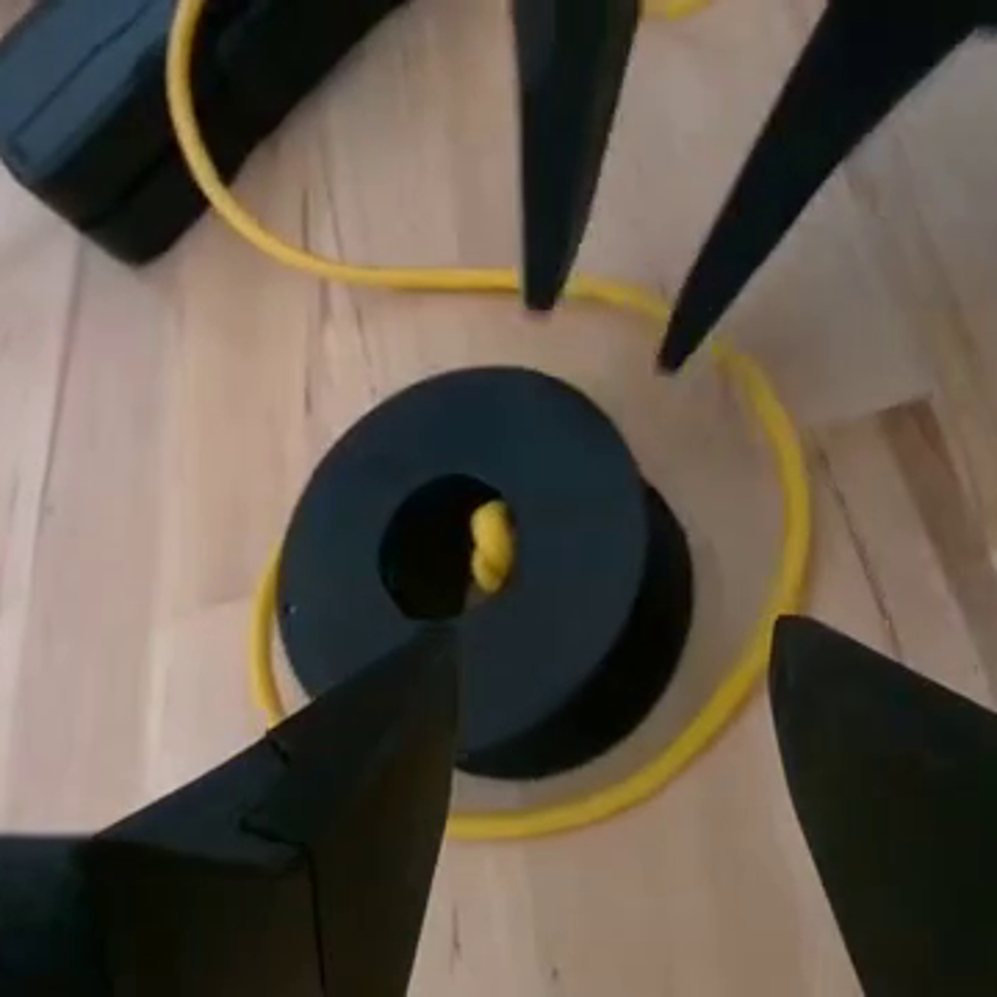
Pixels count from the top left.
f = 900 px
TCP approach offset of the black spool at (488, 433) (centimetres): 5.1
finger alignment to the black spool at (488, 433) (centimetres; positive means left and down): (+1.9, -1.5)
